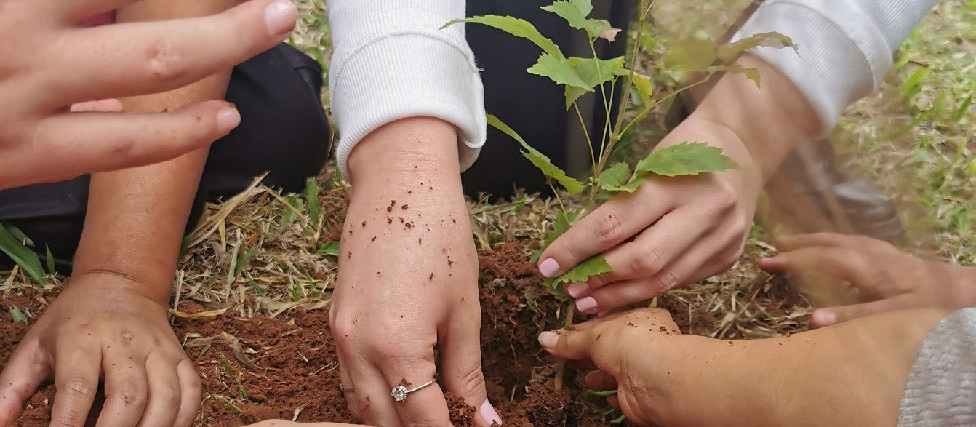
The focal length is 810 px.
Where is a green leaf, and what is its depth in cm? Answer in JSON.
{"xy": [516, 30], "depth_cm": 37.0}
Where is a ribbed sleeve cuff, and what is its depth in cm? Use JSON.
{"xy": [407, 81], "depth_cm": 46.8}
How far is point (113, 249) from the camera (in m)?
0.510
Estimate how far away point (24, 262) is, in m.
0.551
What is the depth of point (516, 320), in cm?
50.7
